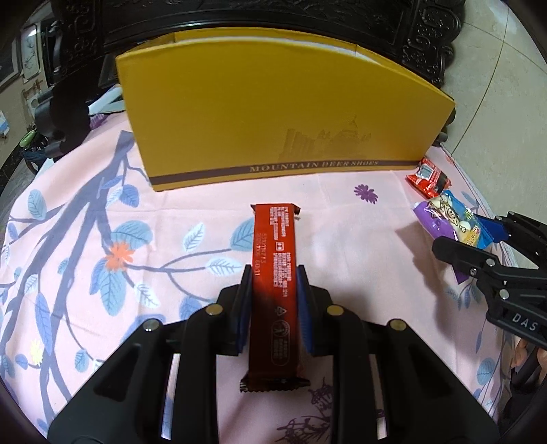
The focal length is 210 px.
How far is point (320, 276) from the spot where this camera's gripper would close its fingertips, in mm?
33

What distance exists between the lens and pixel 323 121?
5.75 inches

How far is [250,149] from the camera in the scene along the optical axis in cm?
15.4

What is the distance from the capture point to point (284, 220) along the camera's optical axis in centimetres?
13.3

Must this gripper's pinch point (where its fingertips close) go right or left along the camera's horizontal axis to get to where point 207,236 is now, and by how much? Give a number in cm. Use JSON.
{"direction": "left", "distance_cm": 4.7}

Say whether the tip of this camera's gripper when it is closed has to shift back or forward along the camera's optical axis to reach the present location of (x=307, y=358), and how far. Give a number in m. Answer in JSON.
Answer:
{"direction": "back", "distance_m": 0.028}

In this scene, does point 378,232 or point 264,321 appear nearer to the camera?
point 264,321

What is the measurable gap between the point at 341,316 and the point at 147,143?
0.509 feet

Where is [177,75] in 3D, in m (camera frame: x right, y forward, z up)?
(-0.055, 0.091, 0.082)

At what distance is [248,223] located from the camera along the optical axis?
0.512 ft

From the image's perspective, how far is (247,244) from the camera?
0.146 meters

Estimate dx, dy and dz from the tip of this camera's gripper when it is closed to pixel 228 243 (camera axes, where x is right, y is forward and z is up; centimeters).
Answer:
(-3.1, 1.4, 1.6)

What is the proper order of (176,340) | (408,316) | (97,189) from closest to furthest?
(176,340)
(408,316)
(97,189)

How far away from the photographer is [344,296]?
5.07 inches

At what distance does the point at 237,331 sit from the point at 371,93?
17.7cm

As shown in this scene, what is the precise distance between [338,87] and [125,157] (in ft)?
0.732

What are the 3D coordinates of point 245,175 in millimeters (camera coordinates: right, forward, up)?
(-24, 177, 36)

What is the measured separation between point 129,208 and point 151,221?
0.031 m

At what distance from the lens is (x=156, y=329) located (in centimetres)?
6.2

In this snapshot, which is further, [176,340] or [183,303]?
[183,303]

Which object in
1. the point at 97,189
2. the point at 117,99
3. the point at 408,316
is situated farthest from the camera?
the point at 117,99

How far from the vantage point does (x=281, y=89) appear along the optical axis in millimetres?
117

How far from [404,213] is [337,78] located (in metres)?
0.144

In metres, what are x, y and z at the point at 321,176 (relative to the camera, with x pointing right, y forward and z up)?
(0.047, 0.197, 0.039)

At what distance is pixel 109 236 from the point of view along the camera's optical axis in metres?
0.132

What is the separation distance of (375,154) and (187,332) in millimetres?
218

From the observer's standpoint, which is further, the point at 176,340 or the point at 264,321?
the point at 264,321
